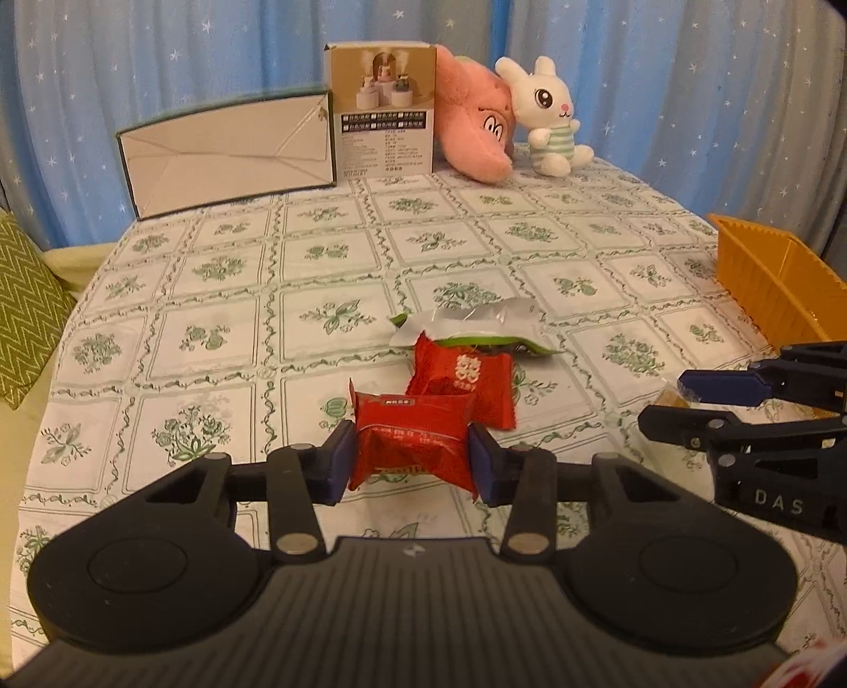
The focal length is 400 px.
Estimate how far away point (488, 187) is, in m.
0.473
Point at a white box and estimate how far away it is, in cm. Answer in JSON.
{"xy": [228, 159], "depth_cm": 40.3}
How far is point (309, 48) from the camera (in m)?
0.612
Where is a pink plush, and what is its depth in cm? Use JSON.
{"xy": [477, 133], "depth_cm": 46.8}
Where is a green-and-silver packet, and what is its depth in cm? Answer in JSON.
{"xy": [471, 326], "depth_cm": 24.7}
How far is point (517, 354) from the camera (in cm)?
25.9
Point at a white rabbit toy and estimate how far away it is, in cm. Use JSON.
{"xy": [551, 117], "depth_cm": 46.8}
